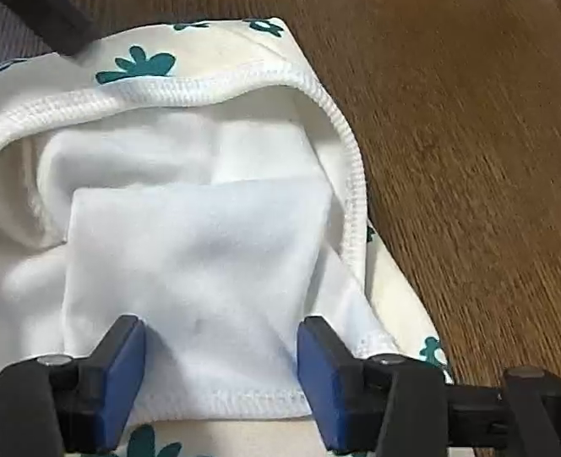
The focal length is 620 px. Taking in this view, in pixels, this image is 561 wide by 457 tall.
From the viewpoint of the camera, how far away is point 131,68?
179mm

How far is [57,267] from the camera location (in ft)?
0.497

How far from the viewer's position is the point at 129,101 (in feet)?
0.536

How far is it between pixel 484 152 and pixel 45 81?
0.173m

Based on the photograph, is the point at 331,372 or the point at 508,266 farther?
the point at 508,266

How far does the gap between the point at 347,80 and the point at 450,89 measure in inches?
1.90

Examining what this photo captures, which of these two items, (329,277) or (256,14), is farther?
(256,14)

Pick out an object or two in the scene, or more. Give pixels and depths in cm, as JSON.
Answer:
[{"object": "brown table", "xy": [477, 32], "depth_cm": 30.4}]

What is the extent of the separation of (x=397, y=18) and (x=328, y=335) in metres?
0.218

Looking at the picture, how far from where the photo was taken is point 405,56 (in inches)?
11.14

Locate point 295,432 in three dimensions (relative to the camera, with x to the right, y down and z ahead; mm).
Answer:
(4, 47, 140)

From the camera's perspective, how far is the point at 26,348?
0.146m

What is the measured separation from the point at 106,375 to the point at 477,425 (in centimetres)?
6.1

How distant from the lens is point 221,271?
15.2 cm

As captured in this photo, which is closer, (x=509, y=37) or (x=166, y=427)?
(x=166, y=427)

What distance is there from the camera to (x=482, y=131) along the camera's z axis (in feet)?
0.844

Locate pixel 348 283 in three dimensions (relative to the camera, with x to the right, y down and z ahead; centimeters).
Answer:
(1.7, 1.4, 15.9)

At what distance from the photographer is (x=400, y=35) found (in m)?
0.293
